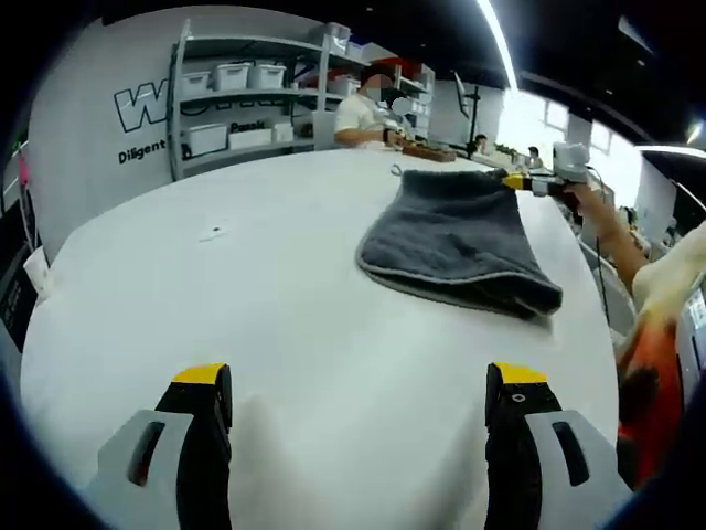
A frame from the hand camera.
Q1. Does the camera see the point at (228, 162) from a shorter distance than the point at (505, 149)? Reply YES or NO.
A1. YES.

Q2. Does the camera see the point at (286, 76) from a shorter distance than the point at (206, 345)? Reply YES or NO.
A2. NO.

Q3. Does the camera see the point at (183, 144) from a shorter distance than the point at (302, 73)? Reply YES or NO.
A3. YES.

